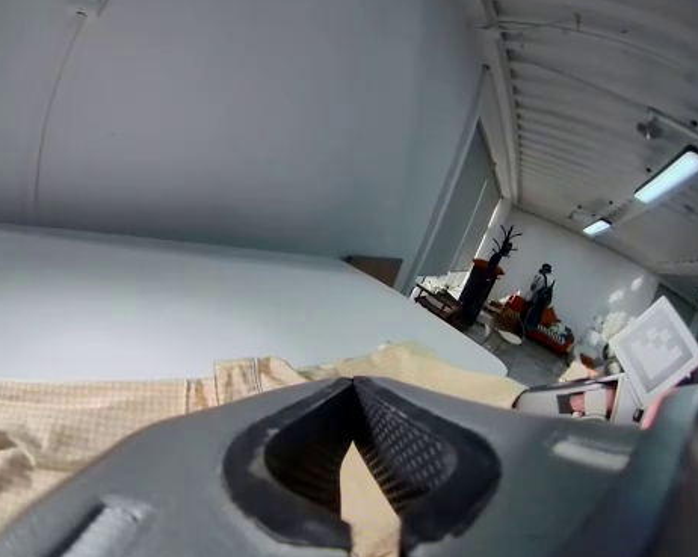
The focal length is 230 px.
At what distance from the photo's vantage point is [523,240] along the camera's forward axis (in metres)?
4.461

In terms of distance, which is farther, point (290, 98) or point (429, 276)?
point (429, 276)

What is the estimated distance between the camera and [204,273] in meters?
0.376

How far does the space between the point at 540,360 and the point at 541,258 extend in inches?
95.92

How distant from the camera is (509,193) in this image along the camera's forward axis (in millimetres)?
4096

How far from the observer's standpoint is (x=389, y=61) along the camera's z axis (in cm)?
69.6

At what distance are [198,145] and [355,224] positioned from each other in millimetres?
699

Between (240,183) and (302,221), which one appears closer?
(240,183)

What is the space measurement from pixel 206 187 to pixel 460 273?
4350 mm

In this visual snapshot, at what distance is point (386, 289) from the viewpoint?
65.0cm

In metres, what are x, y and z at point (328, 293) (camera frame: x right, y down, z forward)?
(-0.044, 0.033, 0.489)

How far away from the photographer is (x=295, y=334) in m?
0.321

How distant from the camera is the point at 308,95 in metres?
0.589

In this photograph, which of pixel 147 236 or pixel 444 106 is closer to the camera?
pixel 147 236

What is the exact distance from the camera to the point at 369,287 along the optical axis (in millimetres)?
611

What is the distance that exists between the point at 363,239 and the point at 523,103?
8.008 ft

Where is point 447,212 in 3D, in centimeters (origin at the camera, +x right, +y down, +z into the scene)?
(105.2, -70.6, 224.6)

